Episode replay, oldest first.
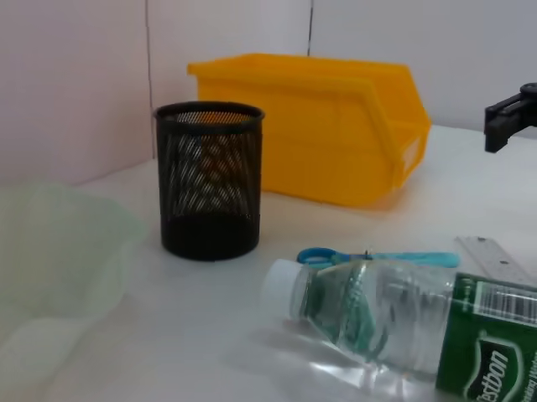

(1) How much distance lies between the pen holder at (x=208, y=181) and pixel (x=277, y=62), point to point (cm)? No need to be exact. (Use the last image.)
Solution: About 27 cm.
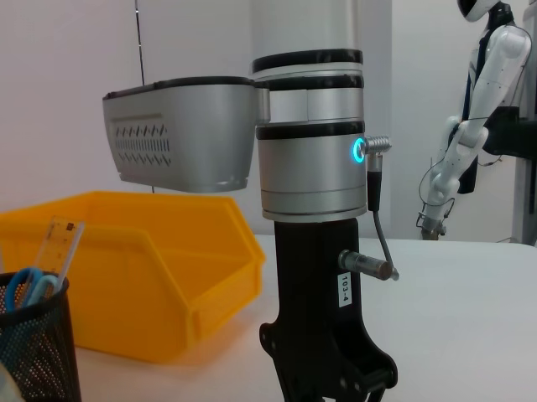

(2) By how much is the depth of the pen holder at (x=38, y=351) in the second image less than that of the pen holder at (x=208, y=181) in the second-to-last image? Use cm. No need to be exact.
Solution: 6 cm.
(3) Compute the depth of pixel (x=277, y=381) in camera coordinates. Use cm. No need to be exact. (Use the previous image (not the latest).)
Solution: About 27 cm.
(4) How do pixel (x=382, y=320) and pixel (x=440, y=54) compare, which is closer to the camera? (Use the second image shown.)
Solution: Pixel (x=382, y=320).
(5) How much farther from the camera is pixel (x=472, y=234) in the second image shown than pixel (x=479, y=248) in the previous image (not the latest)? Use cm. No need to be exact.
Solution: 196 cm.
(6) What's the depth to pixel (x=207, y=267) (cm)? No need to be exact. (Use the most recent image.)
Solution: About 53 cm.
